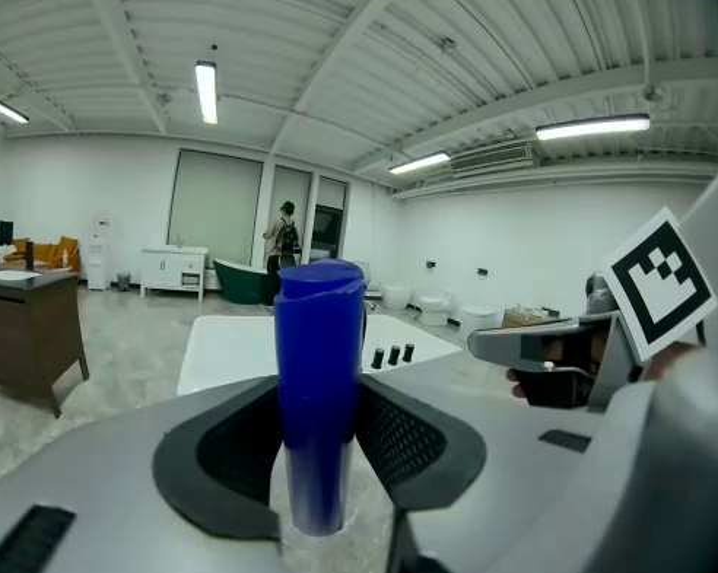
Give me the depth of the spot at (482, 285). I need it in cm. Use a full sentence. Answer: In camera coordinates, the spot at (482, 285) has a depth of 367.1cm.
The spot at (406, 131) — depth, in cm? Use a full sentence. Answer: The spot at (406, 131) has a depth from the camera of 277.7cm.
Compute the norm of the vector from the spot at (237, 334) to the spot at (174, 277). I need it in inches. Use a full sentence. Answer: From the spot at (237, 334) to the spot at (174, 277) it is 103.7in.
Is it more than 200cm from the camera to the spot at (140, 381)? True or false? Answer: false
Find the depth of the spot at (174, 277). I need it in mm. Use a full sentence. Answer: In camera coordinates, the spot at (174, 277) has a depth of 2557mm.
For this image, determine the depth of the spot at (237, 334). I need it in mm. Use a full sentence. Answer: Along the camera's viewing axis, the spot at (237, 334) is 1006mm out.
